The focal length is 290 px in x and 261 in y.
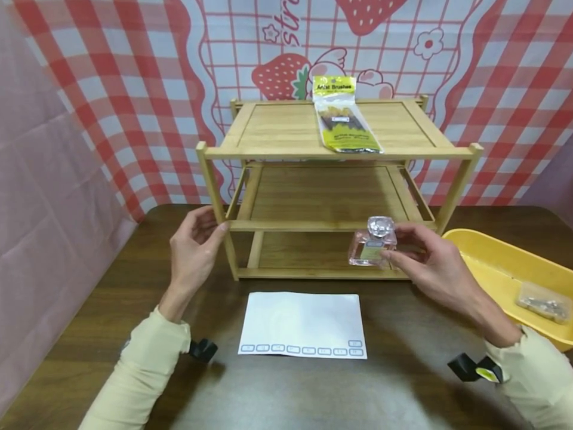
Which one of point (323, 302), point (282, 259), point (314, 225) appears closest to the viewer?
point (314, 225)

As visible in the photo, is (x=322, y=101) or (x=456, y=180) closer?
(x=456, y=180)

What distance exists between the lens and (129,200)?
2.190ft

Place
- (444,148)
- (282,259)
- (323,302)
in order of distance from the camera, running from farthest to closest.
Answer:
(282,259) > (323,302) > (444,148)

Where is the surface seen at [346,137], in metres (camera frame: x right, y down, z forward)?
(0.078, -0.112, 0.374)

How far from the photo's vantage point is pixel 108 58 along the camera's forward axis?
0.500 metres

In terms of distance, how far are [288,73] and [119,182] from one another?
1.416 feet

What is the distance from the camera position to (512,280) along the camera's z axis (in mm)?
532

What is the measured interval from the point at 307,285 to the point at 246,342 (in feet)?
0.497

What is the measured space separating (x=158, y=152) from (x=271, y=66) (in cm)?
32.4

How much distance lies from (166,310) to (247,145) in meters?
0.262

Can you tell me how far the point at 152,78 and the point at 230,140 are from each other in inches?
9.86

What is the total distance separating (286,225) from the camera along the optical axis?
46.0cm

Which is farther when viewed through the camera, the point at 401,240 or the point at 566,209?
the point at 566,209

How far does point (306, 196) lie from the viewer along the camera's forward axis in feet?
1.718

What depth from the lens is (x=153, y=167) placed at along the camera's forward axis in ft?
2.229

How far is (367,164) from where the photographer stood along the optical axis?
0.601 metres

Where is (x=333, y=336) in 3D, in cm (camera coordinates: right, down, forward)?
(7.5, 21.6, 46.3)

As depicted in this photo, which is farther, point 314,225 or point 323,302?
point 323,302

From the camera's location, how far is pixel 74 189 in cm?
49.8

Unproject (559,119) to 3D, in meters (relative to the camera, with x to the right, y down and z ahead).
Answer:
(0.529, -0.206, 0.545)

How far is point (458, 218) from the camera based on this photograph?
26.81 inches

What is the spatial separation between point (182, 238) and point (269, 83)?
1.104ft
